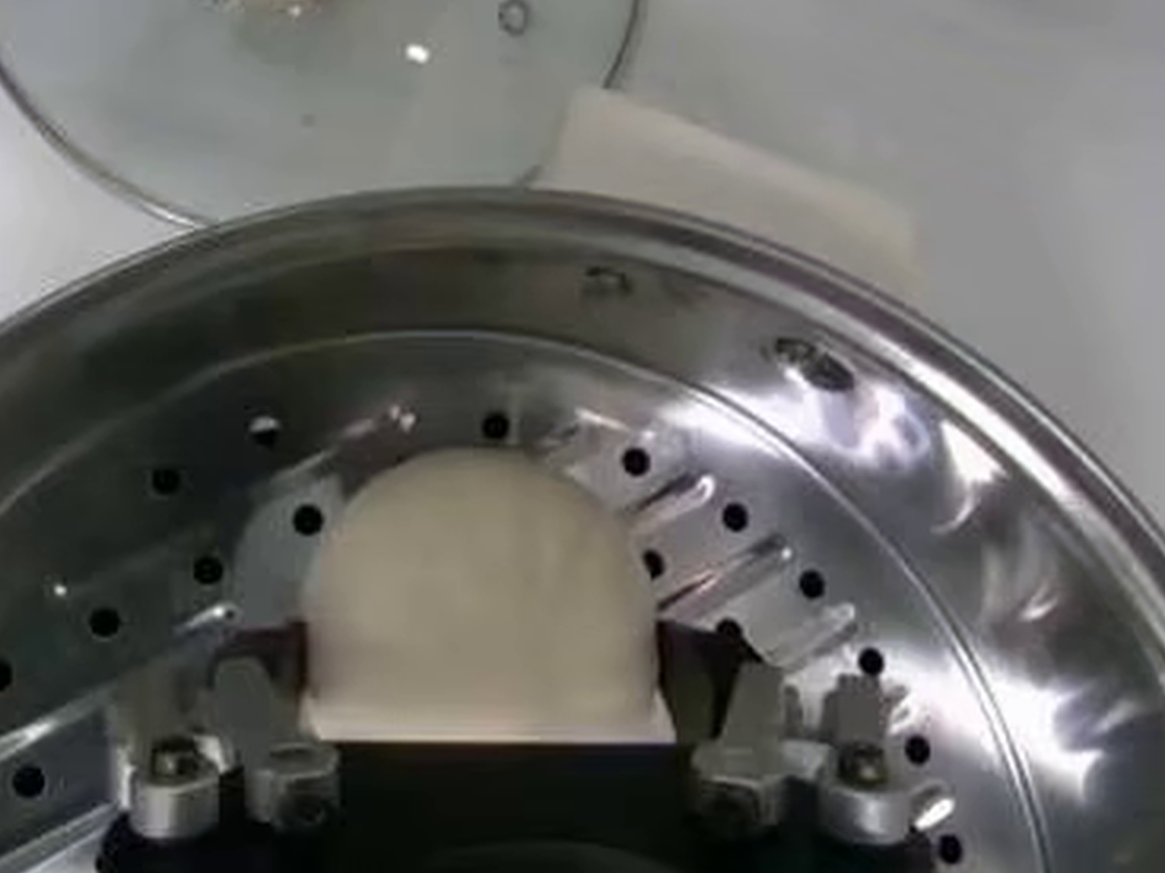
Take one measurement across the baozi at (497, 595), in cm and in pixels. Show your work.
Actual size ~ 7.8 cm
Endpoints: (303, 595), (655, 595)
Size in pixels = 655 - 303 = 352 px
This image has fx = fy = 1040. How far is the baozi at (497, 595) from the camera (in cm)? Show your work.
Depth = focal length * actual size / size in pixels = 1040 * 7.8 / 352 = 23.0 cm
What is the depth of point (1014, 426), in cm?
20.9
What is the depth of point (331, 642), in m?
0.22
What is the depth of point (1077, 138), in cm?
45.2
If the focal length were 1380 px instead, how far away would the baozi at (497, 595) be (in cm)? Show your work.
Depth = focal length * actual size / size in pixels = 1380 * 7.8 / 352 = 30.6 cm
